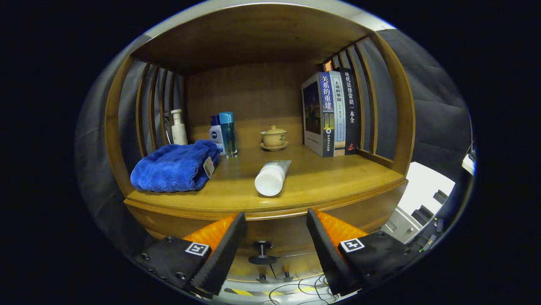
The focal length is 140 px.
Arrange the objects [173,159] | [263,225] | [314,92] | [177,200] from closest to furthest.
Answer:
[263,225] → [177,200] → [173,159] → [314,92]

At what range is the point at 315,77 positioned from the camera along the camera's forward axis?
0.956 ft

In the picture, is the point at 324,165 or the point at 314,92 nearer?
the point at 324,165

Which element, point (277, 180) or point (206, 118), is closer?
point (277, 180)

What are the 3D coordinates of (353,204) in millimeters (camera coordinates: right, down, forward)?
(109, 73, 158)

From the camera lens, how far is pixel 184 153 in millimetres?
256

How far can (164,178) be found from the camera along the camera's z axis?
174mm

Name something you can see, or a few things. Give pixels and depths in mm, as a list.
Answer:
- pump bottle [178,127]: 342 mm
- lidded teacup [274,137]: 402 mm

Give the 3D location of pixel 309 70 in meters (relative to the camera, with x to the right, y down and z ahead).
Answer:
(0.139, -0.401, 0.431)

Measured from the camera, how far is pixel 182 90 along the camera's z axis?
1.236ft

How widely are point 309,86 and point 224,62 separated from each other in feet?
1.06

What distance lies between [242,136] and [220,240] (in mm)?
447

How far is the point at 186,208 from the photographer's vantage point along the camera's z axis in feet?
0.52

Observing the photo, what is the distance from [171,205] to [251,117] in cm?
41.2

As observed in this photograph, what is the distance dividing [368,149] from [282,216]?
0.29m

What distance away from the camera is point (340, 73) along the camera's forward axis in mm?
266

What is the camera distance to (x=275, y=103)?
466 millimetres

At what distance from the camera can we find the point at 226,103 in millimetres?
449
